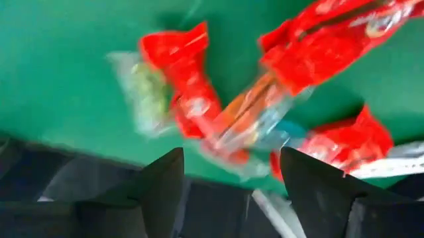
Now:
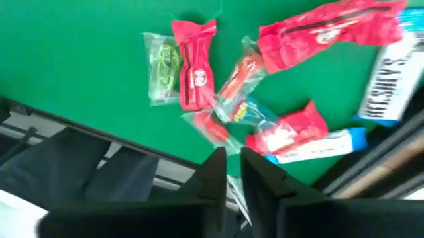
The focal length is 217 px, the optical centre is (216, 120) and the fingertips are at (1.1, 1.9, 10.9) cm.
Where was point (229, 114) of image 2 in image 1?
[241, 143]
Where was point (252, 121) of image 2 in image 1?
[273, 142]
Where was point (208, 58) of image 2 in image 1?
[205, 75]
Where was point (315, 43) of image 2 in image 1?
[363, 39]
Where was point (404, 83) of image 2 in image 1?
out of view
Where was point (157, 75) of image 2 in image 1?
[141, 104]
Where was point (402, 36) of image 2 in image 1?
out of view
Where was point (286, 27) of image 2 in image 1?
[303, 27]
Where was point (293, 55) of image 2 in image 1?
[326, 64]
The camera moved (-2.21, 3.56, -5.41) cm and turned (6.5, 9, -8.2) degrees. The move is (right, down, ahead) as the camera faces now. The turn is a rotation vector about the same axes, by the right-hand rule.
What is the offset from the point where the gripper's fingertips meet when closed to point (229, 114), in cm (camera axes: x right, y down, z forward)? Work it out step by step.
Same point in image 1: (241, 143)
Lens distortion: small
Without the rotation = (241, 143) rotated by (-6.5, -9, 8.2) degrees = (202, 169)
Parallax in y = 169 − 114 = 55 px
Pixels from centre = 169 − 120 = 49 px
Depth = (focal length × move down − pixels from centre × move ahead) / parallax = (217 × 3.56 − 49 × (-5.41)) / 55 = (772.52 − (-265.09)) / 55 = 1037.61 / 55 = 18.9 cm
Right of the camera = (x − centre x) × depth / focal length = (229 − 216) × 18.9 / 217 = 1.1 cm
Down from the camera = (y − centre y) × depth / focal length = (114 − 120) × 18.9 / 217 = -0.5 cm
From the fingertips = (right, down, depth) − fingertips = (1.1, -0.5, 18.9) − (1.1, 1.9, 10.9) = (0.0, -2.4, 8.0) cm
Would closing now pinch that exact spot? no
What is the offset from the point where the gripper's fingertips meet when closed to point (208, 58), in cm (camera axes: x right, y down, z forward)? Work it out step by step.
Same point in image 1: (205, 75)
Lens distortion: small
Without the rotation = (205, 75) rotated by (-6.5, -9, 8.2) degrees = (176, 96)
Parallax in y = 96 − 58 = 38 px
Pixels from centre = 96 − 120 = -24 px
Depth = (focal length × move down − pixels from centre × move ahead) / parallax = (217 × 3.56 − (-24) × (-5.41)) / 38 = (772.52 − 129.84) / 38 = 642.68 / 38 = 16.9 cm
Right of the camera = (x − centre x) × depth / focal length = (208 − 216) × 16.9 / 217 = -0.6 cm
Down from the camera = (y − centre y) × depth / focal length = (58 − 120) × 16.9 / 217 = -4.8 cm
From the fingertips = (right, down, depth) − fingertips = (-0.6, -4.8, 16.9) − (1.1, 1.9, 10.9) = (-1.7, -6.7, 6.0) cm
Would closing now pinch that exact spot? no
